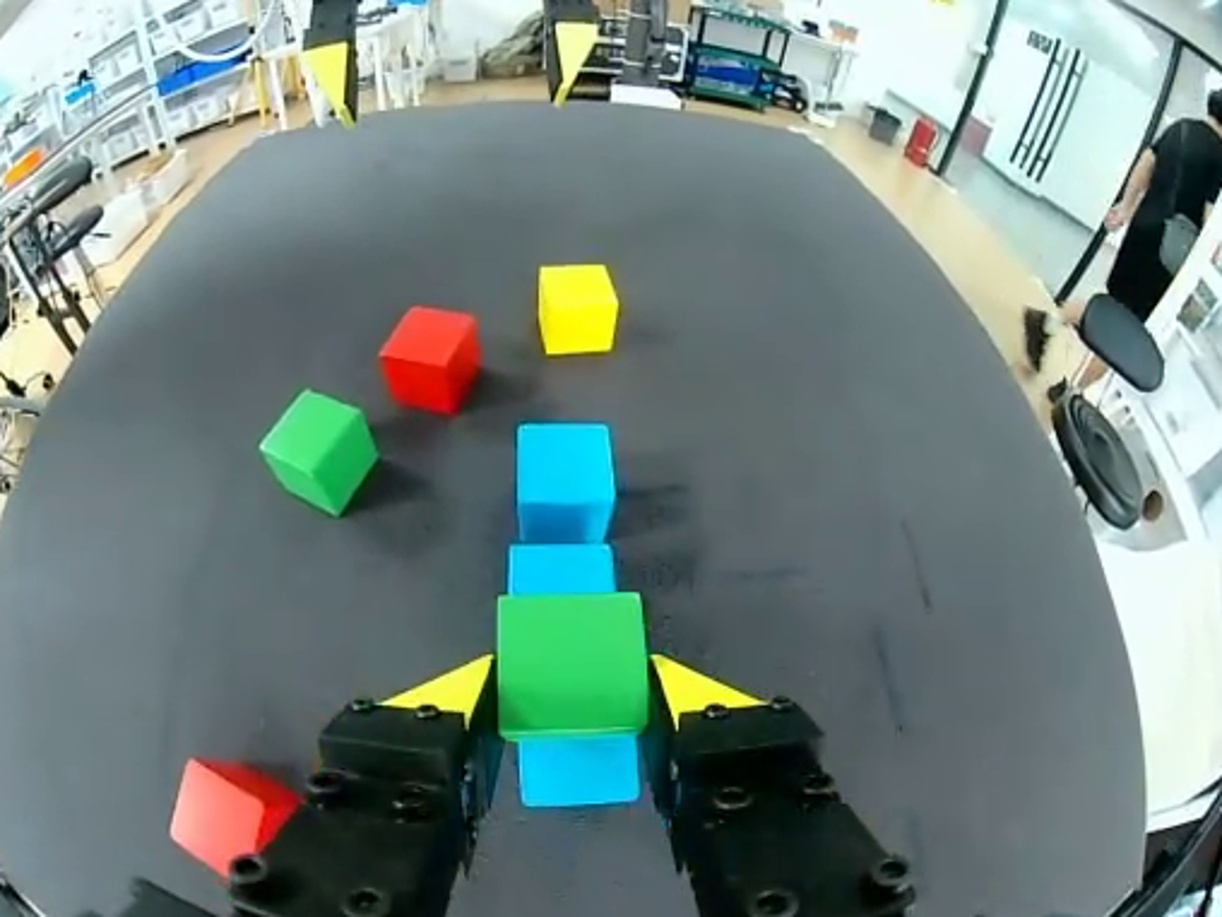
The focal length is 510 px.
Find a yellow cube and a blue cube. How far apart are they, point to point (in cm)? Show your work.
Yellow cube: at (578, 302), depth ≈ 20.6 cm
Blue cube: at (566, 489), depth ≈ 15.5 cm
Difference across the image ≈ 7.8 cm
Depth difference = 20.6 - 15.5 = 5.1 cm
Distance = √(difference across the image² + depth difference²) = √(7.8² + 5.1²) = 9.3 cm
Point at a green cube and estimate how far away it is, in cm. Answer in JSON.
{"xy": [571, 665], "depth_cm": 9.3}
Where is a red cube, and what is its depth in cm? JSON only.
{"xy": [426, 357], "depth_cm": 18.1}
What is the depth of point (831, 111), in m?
2.975
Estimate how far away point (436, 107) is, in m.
0.423
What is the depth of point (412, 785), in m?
0.061
